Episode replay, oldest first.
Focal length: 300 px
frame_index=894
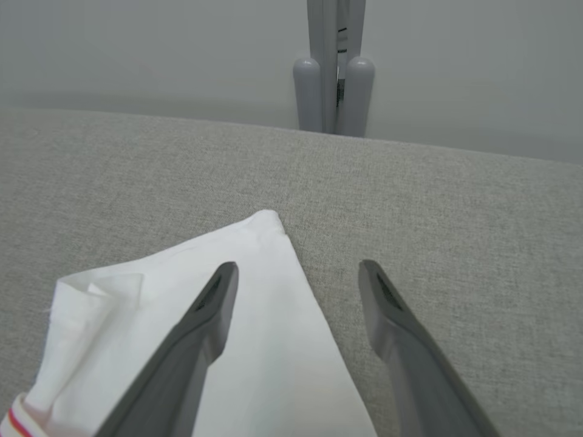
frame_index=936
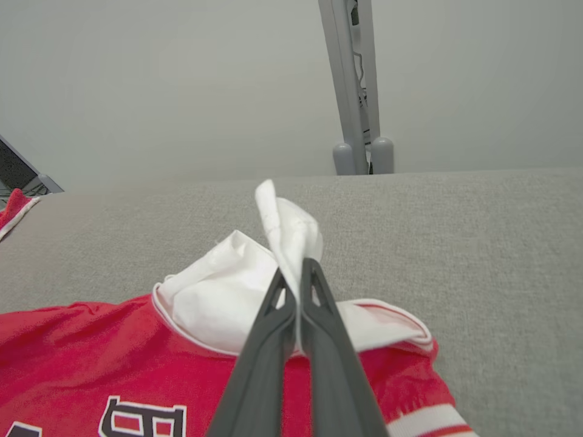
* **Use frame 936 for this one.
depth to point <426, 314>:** 184 millimeters
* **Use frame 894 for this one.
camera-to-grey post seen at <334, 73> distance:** 391 millimeters
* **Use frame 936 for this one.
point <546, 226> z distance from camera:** 213 millimeters
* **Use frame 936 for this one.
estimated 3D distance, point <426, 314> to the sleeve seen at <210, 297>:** 135 millimeters
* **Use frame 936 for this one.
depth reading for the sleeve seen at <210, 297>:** 129 millimeters
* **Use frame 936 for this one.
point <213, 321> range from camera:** 125 millimeters
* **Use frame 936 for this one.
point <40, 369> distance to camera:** 202 millimeters
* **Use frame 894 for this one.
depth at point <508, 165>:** 177 millimeters
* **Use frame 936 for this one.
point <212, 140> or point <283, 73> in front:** point <283, 73>
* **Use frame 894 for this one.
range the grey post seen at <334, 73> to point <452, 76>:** 142 millimeters
